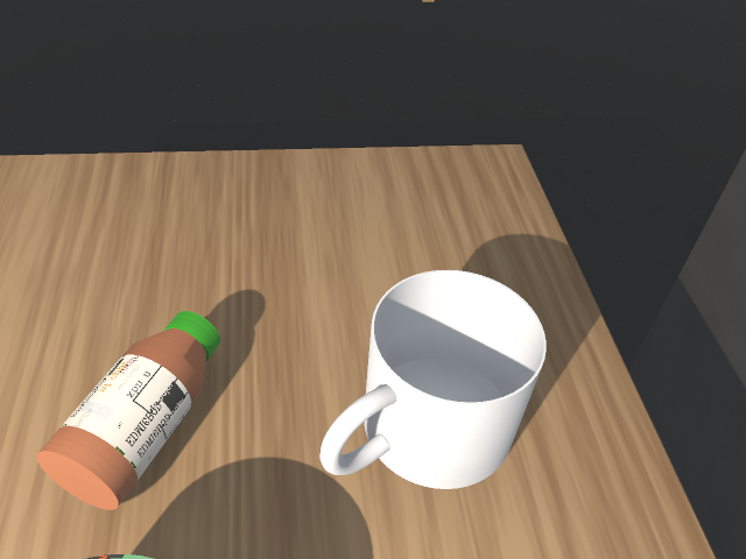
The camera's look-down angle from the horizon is 45 degrees.
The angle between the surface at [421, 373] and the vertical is 90 degrees.
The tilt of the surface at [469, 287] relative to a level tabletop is 90 degrees.
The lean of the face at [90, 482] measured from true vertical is 0 degrees.
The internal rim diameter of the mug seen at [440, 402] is 8.3 cm.
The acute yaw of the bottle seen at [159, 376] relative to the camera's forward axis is 19 degrees.
